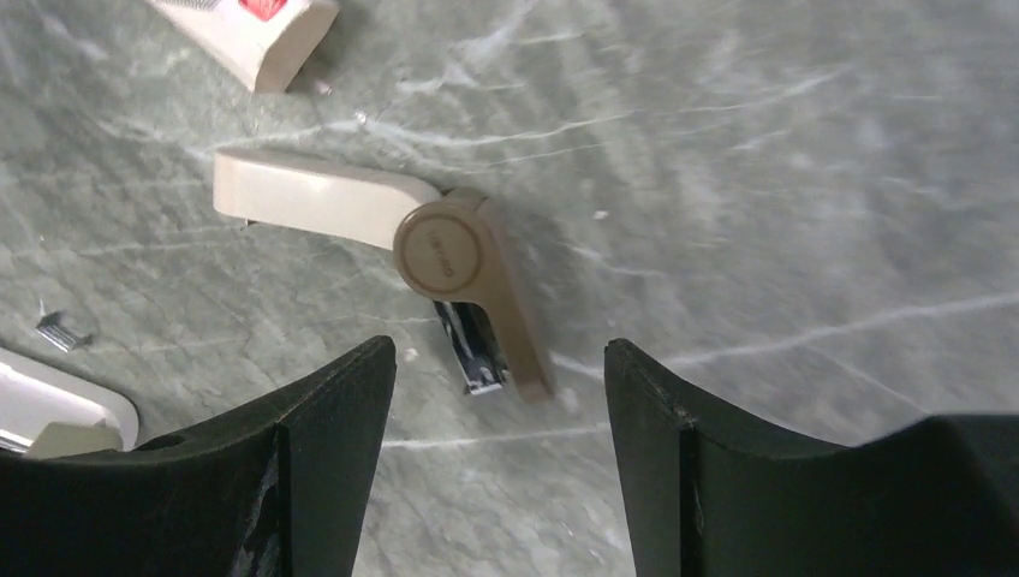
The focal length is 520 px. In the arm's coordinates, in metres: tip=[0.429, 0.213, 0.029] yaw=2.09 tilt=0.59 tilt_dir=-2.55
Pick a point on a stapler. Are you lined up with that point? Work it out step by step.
Stapler: pixel (373, 207)
Where the gripper would land: (498, 351)
Offset right in the image ≈ -0.033 m
Offset up in the image ≈ 0.042 m
Image right, in the arm's axes = (cos(yaw), sin(yaw)) = (cos(2.09), sin(2.09)) = (-0.496, 0.868)
Image up, in the arm's axes = (-sin(yaw), cos(yaw)) = (-0.868, -0.496)
Move = offset right × image right + offset up × image up = -0.033 × (-0.496, 0.868) + 0.042 × (-0.868, -0.496) = (-0.020, -0.049) m
Goal = tip + move = (0.429, 0.213) + (-0.020, -0.049) = (0.409, 0.164) m
Distance to move = √((-0.020)² + (-0.049)²) = 0.053 m
Lined up (within 0.02 m)? 0.053 ≥ 0.02, so no
